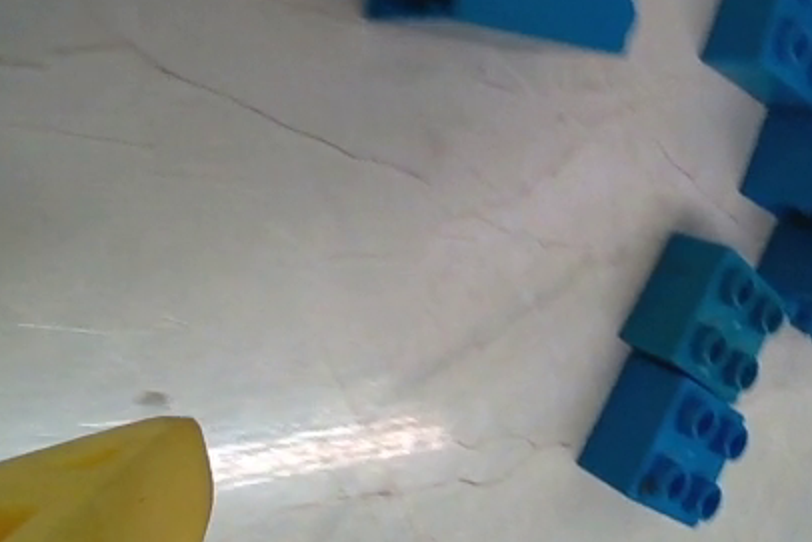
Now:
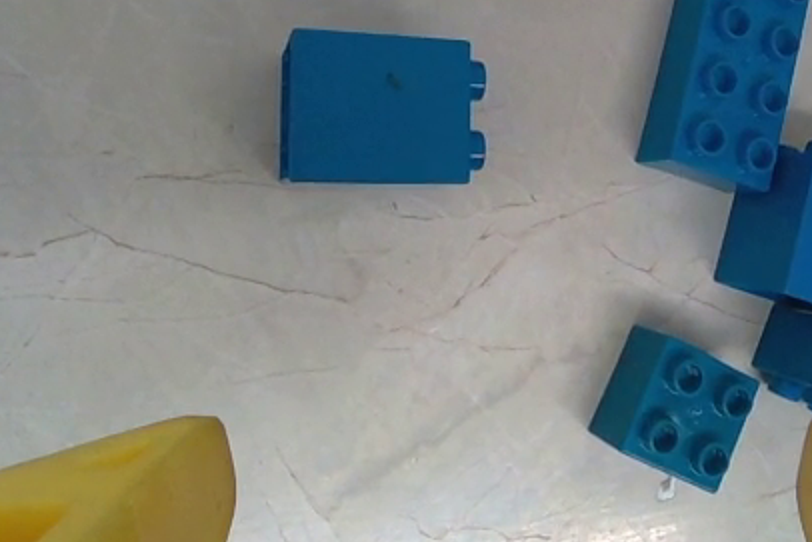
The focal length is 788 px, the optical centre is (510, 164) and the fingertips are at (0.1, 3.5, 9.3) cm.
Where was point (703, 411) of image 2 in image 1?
[742, 326]
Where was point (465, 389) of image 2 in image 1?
[519, 287]
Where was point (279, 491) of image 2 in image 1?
[321, 399]
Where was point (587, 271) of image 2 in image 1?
[641, 169]
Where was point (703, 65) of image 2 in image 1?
out of view
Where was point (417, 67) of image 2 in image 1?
out of view
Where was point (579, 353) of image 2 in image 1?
[623, 256]
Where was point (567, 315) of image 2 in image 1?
[619, 214]
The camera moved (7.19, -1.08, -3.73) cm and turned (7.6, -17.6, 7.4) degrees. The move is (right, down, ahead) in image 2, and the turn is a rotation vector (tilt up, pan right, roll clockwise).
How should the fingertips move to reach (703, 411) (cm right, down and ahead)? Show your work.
Same point in image 1: (742, 326)
Lens distortion: small
Corrected for the turn = (742, 326) rotated by (-7.6, 17.6, -7.4) degrees = (1090, 420)
Parallax in x = 1090 - 703 = 387 px
Pixels from centre = 1090 - 510 = 580 px
Depth = (focal length * move right - pixels from centre * move ahead) / parallax = (788 * 7.19 - 580 * (-3.73)) / 387 = (5665.72 - (-2163.4)) / 387 = 7829.12 / 387 = 20.2 cm
Right of the camera = (x - centre x) * depth / focal length = (703 - 510) * 20.2 / 788 = 4.9 cm
Down from the camera = (y - centre y) * depth / focal length = (411 - 164) * 20.2 / 788 = 6.3 cm
From the fingertips = (right, down, depth) - fingertips = (4.9, 6.3, 20.2) - (0.1, 3.5, 9.3) = (4.8, 2.8, 10.9) cm
Between the fingers? no
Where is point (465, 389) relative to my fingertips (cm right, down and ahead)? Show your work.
Same point in image 1: (519, 287)
Lens distortion: small
Corrected for the turn = (519, 287) rotated by (-7.6, 17.6, -7.4) degrees = (799, 389)
Parallax in x = 799 - 465 = 334 px
Pixels from centre = 799 - 510 = 289 px
Depth = (focal length * move right - pixels from centre * move ahead) / parallax = (788 * 7.19 - 289 * (-3.73)) / 334 = (5665.72 - (-1077.97)) / 334 = 6743.69 / 334 = 20.2 cm
Right of the camera = (x - centre x) * depth / focal length = (465 - 510) * 20.2 / 788 = -1.2 cm
Down from the camera = (y - centre y) * depth / focal length = (389 - 164) * 20.2 / 788 = 5.8 cm
From the fingertips = (right, down, depth) - fingertips = (-1.2, 5.8, 20.2) - (0.1, 3.5, 9.3) = (-1.3, 2.3, 10.9) cm
Between the fingers? no
